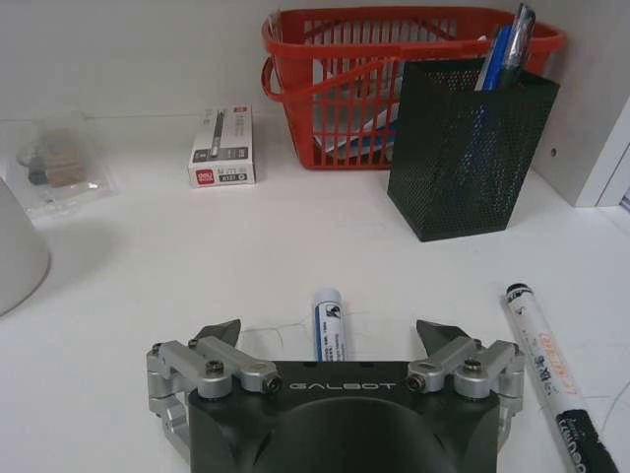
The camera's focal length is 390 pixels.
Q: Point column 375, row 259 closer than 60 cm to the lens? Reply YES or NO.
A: YES
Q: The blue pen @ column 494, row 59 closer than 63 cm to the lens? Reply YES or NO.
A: YES
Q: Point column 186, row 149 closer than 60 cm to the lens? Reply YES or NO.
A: YES
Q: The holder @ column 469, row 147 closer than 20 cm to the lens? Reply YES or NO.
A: NO
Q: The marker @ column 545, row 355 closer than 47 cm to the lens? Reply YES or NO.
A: YES
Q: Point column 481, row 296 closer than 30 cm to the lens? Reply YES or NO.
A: YES
